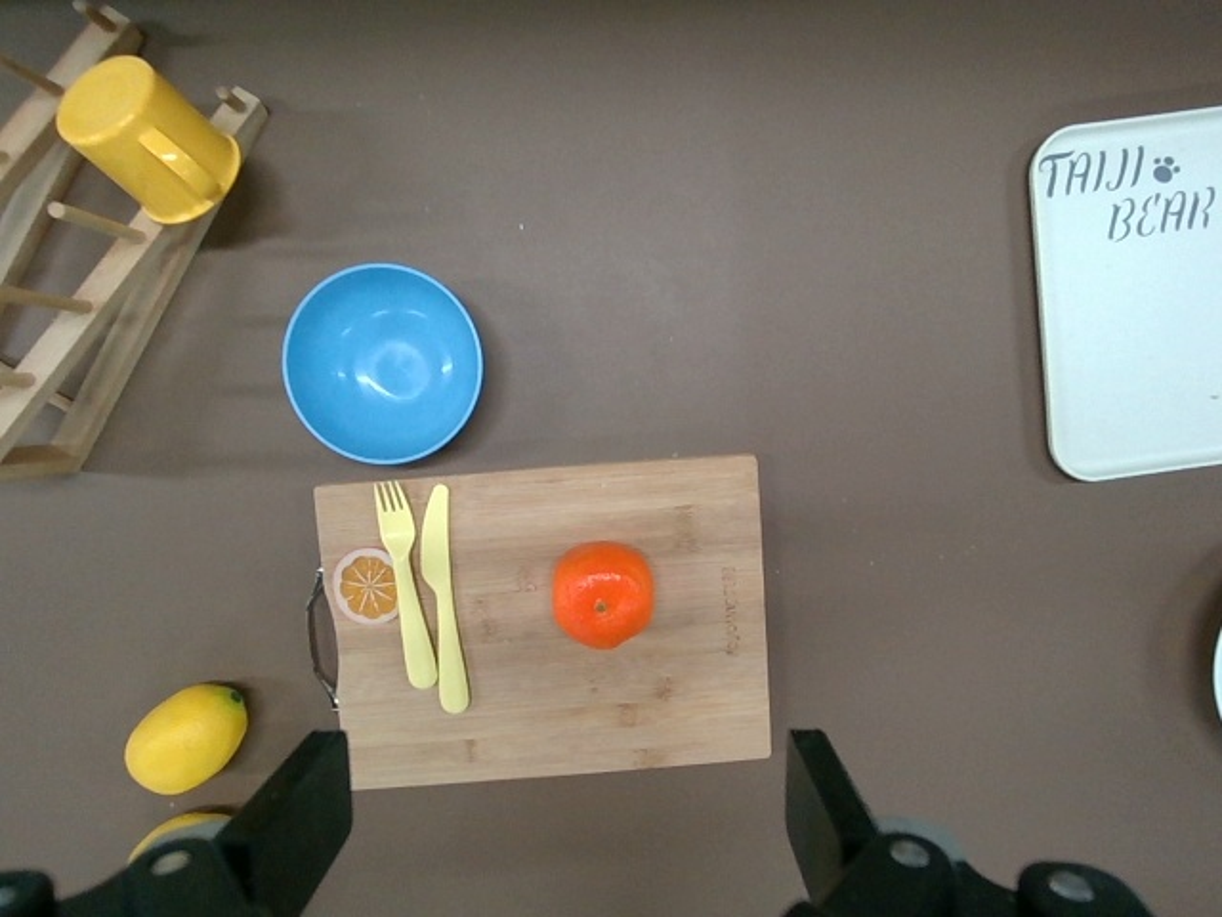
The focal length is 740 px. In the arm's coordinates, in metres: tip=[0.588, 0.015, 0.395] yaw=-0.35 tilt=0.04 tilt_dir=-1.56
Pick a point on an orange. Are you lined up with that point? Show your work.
Orange: at (600, 581)
Where the gripper would land: (596, 486)
Gap right in the picture ≈ 0.002 m
Gap up in the picture ≈ -0.056 m
Picture right, in the arm's axes = (cos(yaw), sin(yaw)) = (cos(-0.35), sin(-0.35)) = (0.939, -0.343)
Picture up, in the arm's axes = (-sin(yaw), cos(yaw)) = (0.343, 0.939)
Move = gap right × picture right + gap up × picture up = 0.002 × (0.939, -0.343) + (-0.056) × (0.343, 0.939) = (-0.017, -0.053) m
Goal = tip + move = (0.588, 0.015) + (-0.017, -0.053) = (0.571, -0.038) m
Length of the move = √((-0.017)² + (-0.053)²) = 0.056 m
Lined up (within 0.02 m)? 0.056 ≥ 0.02, so no
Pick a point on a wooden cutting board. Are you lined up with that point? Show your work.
Wooden cutting board: at (669, 698)
Where the gripper would land: (596, 486)
Gap right in the picture ≈ 0.051 m
Gap up in the picture ≈ -0.164 m
Picture right, in the arm's axes = (cos(yaw), sin(yaw)) = (cos(-0.35), sin(-0.35)) = (0.939, -0.343)
Picture up, in the arm's axes = (-sin(yaw), cos(yaw)) = (0.343, 0.939)
Move = gap right × picture right + gap up × picture up = 0.051 × (0.939, -0.343) + (-0.164) × (0.343, 0.939) = (-0.008, -0.171) m
Goal = tip + move = (0.588, 0.015) + (-0.008, -0.171) = (0.580, -0.156) m
Length of the move = √((-0.008)² + (-0.171)²) = 0.171 m
Lined up (within 0.02 m)? 0.171 ≥ 0.02, so no
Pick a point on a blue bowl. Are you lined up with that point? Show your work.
Blue bowl: at (384, 358)
Where the gripper would land: (596, 486)
Gap right in the picture ≈ -0.151 m
Gap up in the picture ≈ 0.097 m
Picture right, in the arm's axes = (cos(yaw), sin(yaw)) = (cos(-0.35), sin(-0.35)) = (0.939, -0.343)
Picture up, in the arm's axes = (-sin(yaw), cos(yaw)) = (0.343, 0.939)
Move = gap right × picture right + gap up × picture up = -0.151 × (0.939, -0.343) + 0.097 × (0.343, 0.939) = (-0.109, 0.143) m
Goal = tip + move = (0.588, 0.015) + (-0.109, 0.143) = (0.479, 0.158) m
Length of the move = √((-0.109)² + 0.143²) = 0.180 m
Lined up (within 0.02 m)? 0.180 ≥ 0.02, so no
